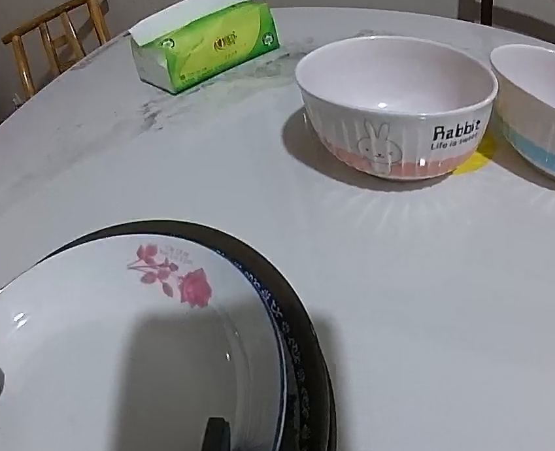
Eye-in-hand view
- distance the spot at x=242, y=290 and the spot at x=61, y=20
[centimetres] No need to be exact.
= 146
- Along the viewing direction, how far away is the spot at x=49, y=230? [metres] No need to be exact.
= 0.27
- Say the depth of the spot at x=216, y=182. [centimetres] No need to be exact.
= 26
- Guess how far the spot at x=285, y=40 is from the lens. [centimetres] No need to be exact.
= 45
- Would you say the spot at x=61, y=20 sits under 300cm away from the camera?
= Yes
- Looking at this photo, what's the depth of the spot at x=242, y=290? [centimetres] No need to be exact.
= 15
